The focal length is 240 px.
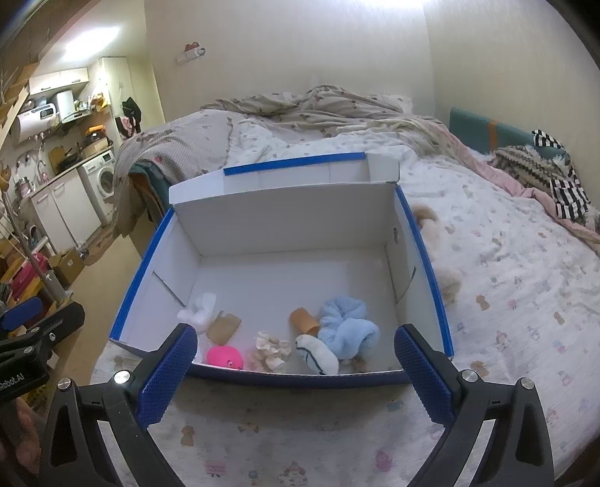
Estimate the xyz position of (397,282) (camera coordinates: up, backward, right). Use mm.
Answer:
(-51, -303, 134)

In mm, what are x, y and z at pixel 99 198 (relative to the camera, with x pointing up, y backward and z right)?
(569, -1984, -2285)

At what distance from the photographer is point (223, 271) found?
38.1 cm

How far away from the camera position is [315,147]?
0.962 metres

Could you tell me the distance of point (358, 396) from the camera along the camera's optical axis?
21.9cm

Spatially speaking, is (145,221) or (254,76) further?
(254,76)

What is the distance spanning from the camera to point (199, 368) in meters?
0.174

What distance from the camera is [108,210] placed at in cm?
213.4

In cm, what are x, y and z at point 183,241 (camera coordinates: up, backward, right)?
(0.5, -35.4, -18.9)

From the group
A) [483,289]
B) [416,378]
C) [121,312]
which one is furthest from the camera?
[483,289]

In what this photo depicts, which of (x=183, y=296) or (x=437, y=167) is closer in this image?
(x=183, y=296)

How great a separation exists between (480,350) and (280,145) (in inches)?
44.15

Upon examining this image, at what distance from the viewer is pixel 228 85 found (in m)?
1.364

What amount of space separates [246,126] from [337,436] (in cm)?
118.1

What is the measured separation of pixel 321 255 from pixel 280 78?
1.525m

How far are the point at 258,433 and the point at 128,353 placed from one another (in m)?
0.247

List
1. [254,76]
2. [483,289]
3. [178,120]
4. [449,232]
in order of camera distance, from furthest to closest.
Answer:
1. [254,76]
2. [178,120]
3. [449,232]
4. [483,289]

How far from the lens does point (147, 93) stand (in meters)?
2.552

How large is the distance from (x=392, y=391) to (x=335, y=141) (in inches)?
38.70

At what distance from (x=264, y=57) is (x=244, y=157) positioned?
106.4cm

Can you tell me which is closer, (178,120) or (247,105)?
(178,120)

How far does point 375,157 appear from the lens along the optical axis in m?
0.446

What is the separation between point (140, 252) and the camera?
3.257ft
